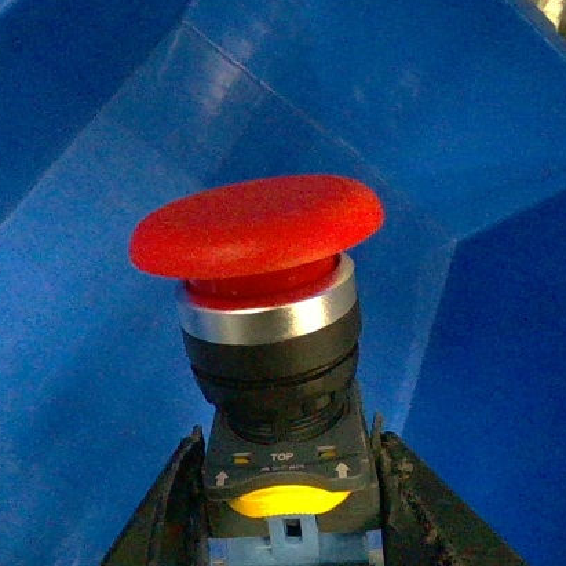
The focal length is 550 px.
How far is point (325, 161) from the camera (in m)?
0.475
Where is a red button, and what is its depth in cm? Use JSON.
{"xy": [266, 289], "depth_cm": 7.9}
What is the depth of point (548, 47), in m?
0.359
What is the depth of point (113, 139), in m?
0.384
